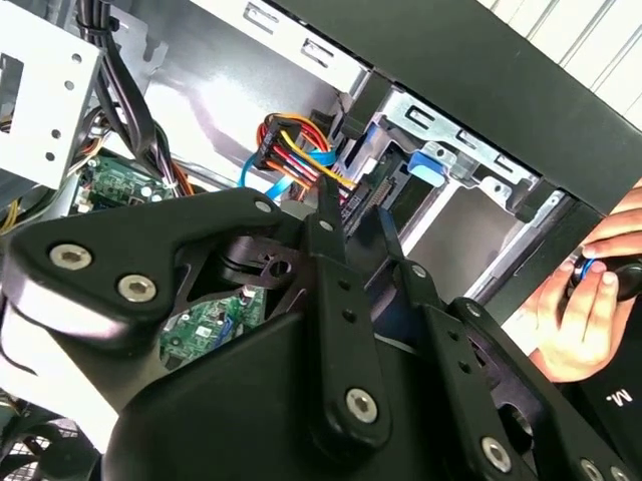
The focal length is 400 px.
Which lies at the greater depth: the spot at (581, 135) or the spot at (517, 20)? the spot at (517, 20)
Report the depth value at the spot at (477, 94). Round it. 15cm
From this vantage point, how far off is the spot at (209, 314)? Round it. 38cm
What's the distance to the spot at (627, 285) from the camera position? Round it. 38cm
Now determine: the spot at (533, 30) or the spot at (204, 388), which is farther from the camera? the spot at (533, 30)
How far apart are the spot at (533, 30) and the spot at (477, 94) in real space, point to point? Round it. 21cm
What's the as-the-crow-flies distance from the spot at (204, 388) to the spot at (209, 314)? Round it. 34cm
